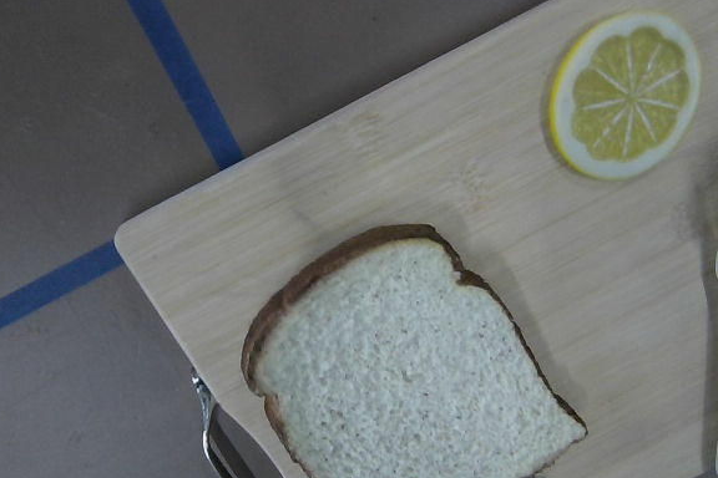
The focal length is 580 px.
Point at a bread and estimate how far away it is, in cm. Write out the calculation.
Pixel: (395, 371)
Endpoints: (291, 456), (507, 312)
Apparent size = sqrt((507 - 291)**2 + (456 - 312)**2) = 260 px
Real size ~ 9.9 cm
Depth = focal length * real size / apparent size = 580 * 9.9 / 260 = 22.1 cm
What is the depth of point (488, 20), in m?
0.21
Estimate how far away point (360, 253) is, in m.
0.20
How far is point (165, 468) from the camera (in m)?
0.25
